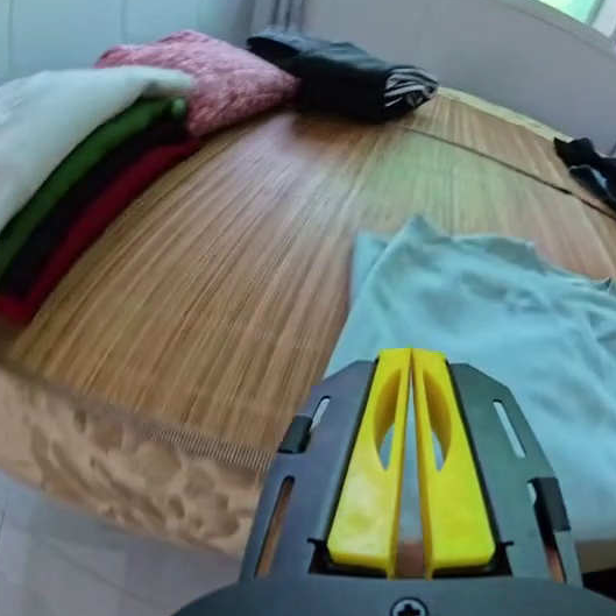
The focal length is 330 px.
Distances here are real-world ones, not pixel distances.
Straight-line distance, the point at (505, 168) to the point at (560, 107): 238.3 centimeters.
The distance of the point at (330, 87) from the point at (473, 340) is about 85.4 centimeters.
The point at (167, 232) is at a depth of 52.6 centimeters.
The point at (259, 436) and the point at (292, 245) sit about 29.6 centimeters from each other.
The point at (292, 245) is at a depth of 51.0 centimeters.
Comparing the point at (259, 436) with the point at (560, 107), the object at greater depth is the point at (560, 107).
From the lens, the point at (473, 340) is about 37.3 centimeters away.
